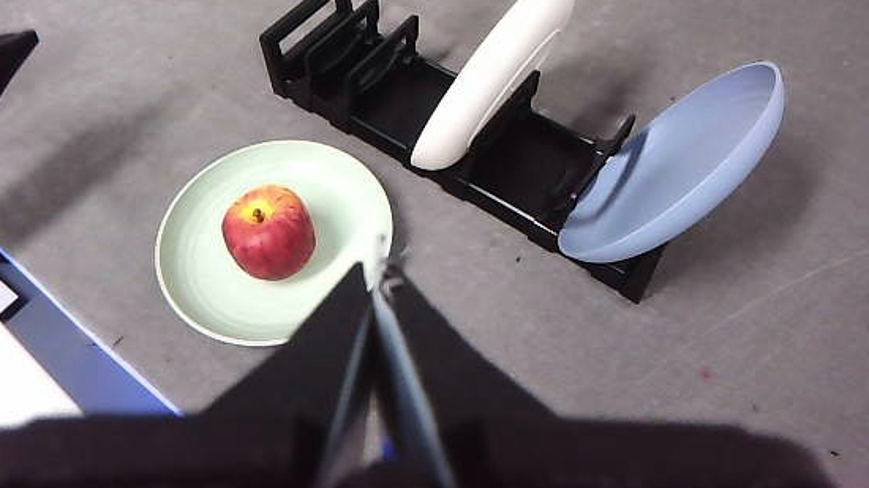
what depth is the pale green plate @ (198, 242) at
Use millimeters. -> 612
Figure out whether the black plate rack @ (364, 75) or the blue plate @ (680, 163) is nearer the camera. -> blue plate
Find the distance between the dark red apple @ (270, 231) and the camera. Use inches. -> 21.4
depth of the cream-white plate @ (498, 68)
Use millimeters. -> 496
